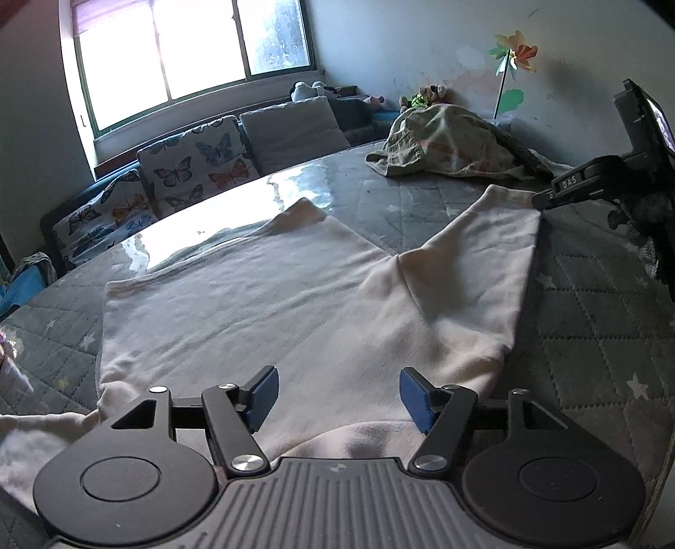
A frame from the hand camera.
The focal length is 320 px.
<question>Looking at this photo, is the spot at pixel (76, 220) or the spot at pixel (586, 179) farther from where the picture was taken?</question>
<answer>the spot at pixel (76, 220)</answer>
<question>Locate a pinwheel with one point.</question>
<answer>(512, 55)</answer>
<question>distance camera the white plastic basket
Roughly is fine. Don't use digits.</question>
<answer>no white plastic basket in this image</answer>
